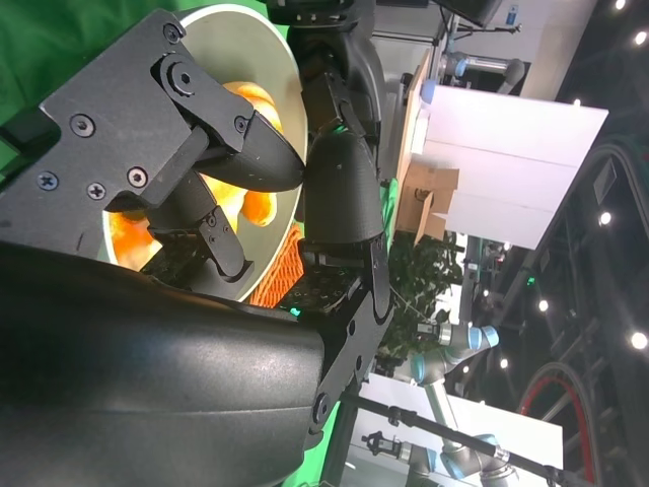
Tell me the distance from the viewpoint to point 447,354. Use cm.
About 139 centimeters.
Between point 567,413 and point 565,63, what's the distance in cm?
About 408 centimeters.
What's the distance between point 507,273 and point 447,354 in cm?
About 433 centimeters.
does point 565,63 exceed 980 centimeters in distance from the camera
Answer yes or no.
No.
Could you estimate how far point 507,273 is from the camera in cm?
About 525 centimeters.
